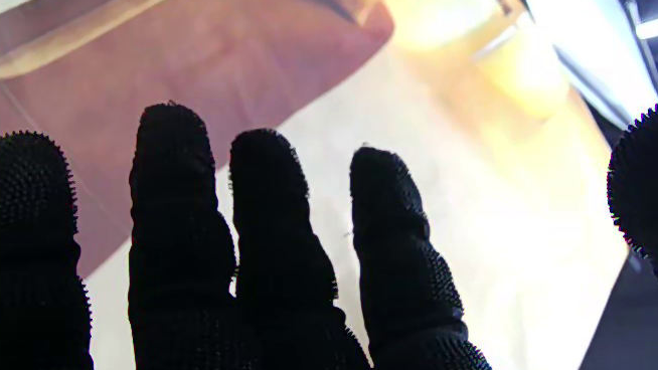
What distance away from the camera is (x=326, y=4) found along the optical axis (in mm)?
964

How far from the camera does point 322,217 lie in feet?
3.10

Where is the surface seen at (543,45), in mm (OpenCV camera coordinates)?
(515, -335, 1283)

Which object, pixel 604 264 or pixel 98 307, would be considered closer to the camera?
pixel 98 307

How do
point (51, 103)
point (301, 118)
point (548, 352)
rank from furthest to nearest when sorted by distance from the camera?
point (548, 352) > point (301, 118) > point (51, 103)

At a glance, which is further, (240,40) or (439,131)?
(439,131)

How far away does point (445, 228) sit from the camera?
1.07 meters

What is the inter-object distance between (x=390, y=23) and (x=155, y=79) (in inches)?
18.39

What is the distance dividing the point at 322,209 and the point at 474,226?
1.111 feet

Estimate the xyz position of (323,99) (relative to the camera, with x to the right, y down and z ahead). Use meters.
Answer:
(-0.010, -0.152, 0.956)

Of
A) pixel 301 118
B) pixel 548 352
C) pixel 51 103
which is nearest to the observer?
pixel 51 103

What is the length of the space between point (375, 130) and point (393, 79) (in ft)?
0.36

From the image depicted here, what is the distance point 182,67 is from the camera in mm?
831

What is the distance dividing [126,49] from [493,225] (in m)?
0.77

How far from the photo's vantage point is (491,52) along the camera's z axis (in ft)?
3.87

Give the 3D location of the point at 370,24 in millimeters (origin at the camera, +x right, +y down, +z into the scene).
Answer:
(79, -304, 1014)

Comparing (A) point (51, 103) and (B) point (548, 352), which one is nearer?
(A) point (51, 103)

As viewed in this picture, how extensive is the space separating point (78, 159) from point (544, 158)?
955 millimetres

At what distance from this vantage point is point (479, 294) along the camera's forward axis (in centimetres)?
109.0

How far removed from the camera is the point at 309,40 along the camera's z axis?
94.4 cm

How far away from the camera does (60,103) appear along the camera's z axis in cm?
74.8

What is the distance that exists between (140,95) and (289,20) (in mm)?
284

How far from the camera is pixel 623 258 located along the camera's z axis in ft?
4.41
